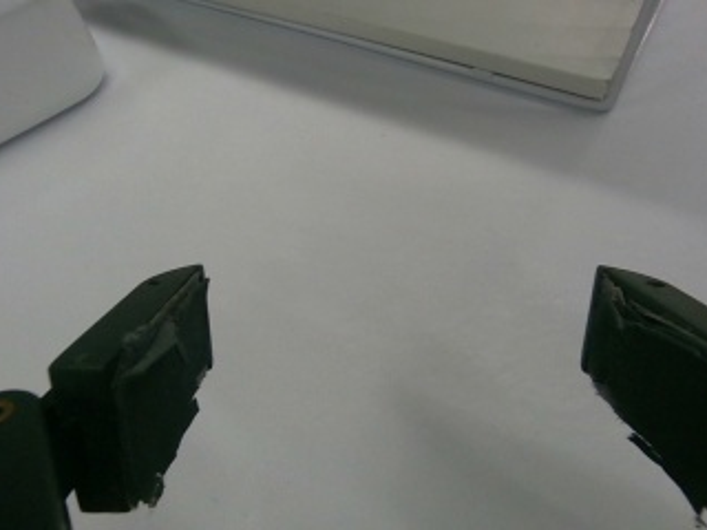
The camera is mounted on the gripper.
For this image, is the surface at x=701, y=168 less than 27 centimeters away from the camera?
Yes
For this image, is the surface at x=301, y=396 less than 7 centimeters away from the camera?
No
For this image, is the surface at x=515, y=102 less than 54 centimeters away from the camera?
Yes
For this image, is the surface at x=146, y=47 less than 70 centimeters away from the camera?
Yes
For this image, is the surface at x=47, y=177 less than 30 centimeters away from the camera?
Yes
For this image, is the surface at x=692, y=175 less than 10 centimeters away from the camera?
No
